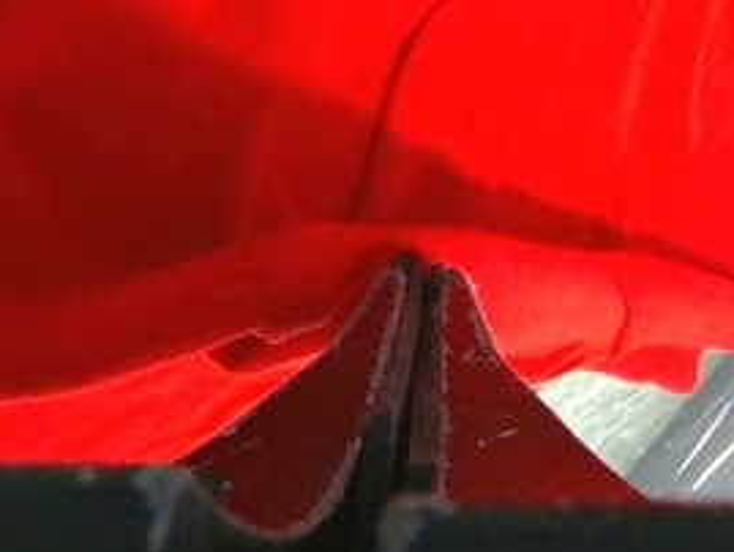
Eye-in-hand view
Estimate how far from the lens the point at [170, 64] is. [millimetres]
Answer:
195 mm
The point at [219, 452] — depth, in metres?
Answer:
0.086 m
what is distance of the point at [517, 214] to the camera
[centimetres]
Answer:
32.6 cm
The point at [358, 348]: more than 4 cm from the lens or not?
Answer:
Yes
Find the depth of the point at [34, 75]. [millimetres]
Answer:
178 mm
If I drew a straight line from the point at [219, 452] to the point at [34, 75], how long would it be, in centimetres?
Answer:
11.2 cm
